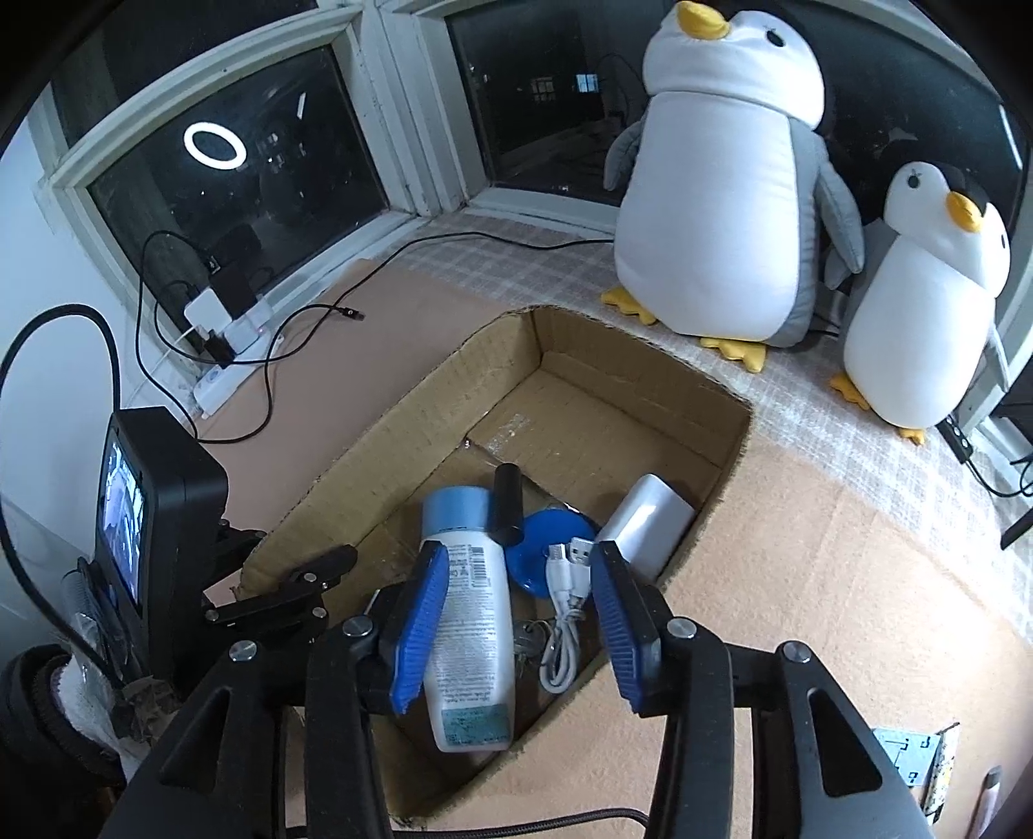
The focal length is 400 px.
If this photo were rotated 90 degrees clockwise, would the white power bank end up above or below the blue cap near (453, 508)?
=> below
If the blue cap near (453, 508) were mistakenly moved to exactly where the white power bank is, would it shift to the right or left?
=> right
